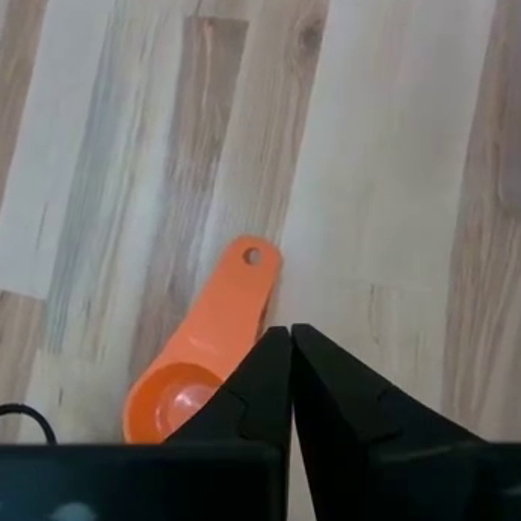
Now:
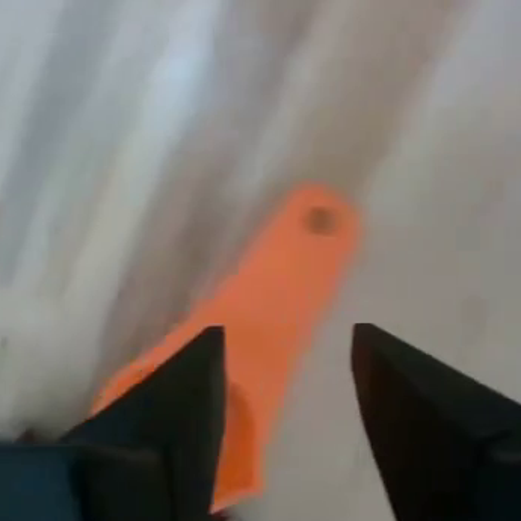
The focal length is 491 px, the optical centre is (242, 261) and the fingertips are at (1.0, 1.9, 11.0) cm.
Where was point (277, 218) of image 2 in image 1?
[224, 259]
